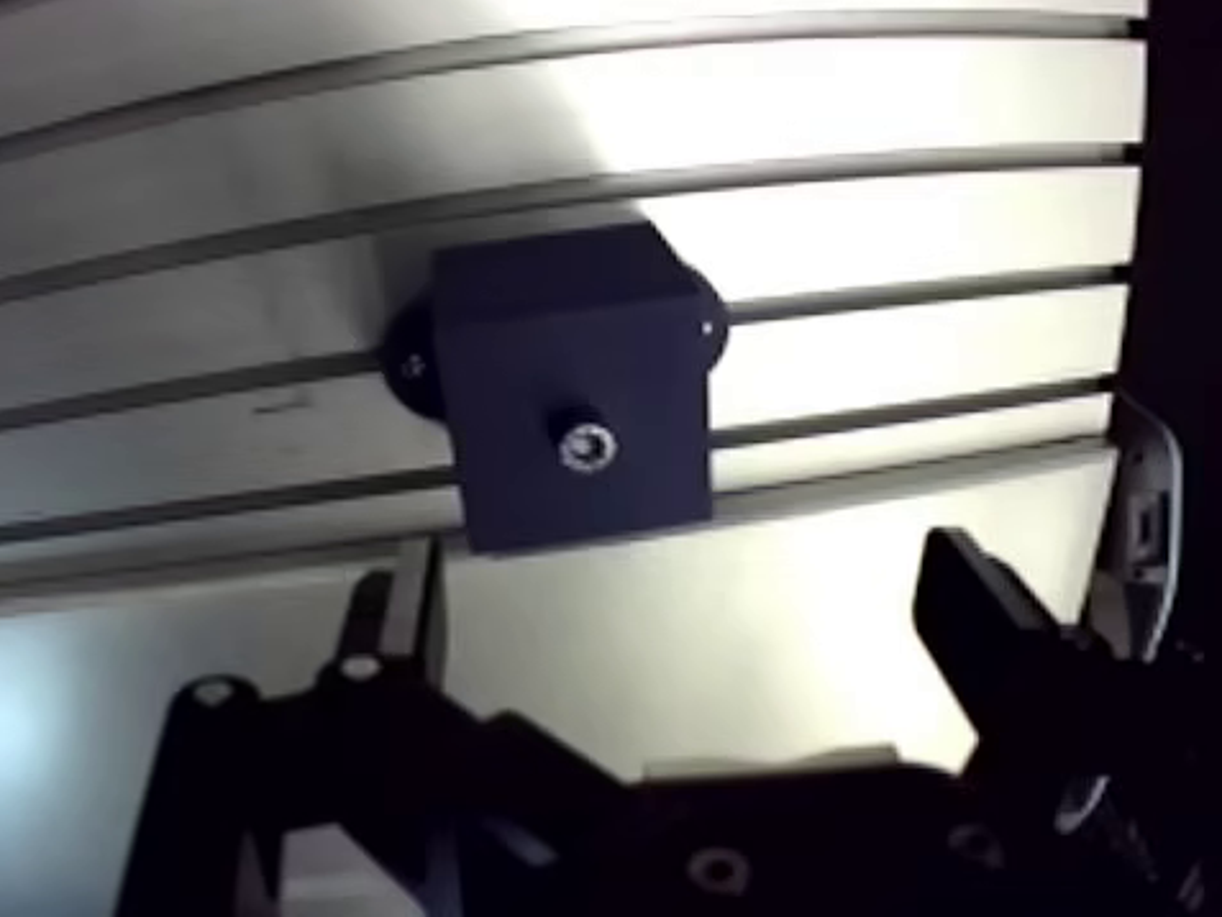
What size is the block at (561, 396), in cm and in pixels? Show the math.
Physical size ~ 9.6 cm
Edges: (540, 237), (581, 541)
Apparent size = sqrt((581 - 540)**2 + (541 - 237)**2) = 307 px
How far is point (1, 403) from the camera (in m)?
0.335
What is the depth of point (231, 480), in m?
0.358
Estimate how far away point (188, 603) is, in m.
0.374
